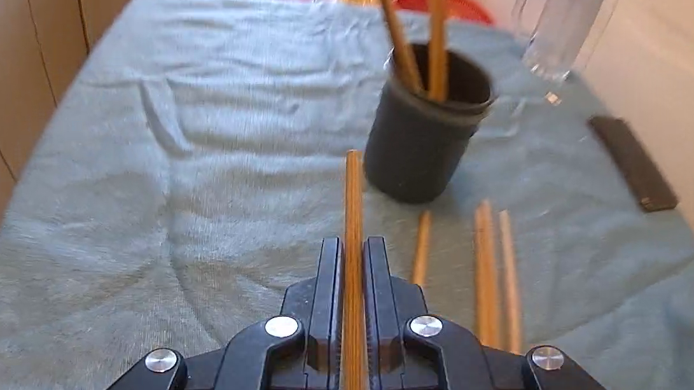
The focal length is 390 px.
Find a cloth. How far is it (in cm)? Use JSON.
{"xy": [178, 190], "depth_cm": 27.0}
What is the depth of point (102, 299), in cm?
19.4
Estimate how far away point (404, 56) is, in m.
0.269
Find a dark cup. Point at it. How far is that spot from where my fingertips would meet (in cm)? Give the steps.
Where the fingertips would meet: pixel (353, 249), depth ≈ 13.1 cm
Dark cup: pixel (418, 139), depth ≈ 26.3 cm
Ahead = object depth − fingertip depth = 26.3 − 13.1 = 13.2 cm
Right of the fingertips ≈ 4.4 cm
Down from the fingertips ≈ -4.1 cm
Total distance = √(ahead² + right² + down²) = √(13.2² + 4.4² + (-4.1)²) = 14.5 cm
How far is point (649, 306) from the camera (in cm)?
26.0
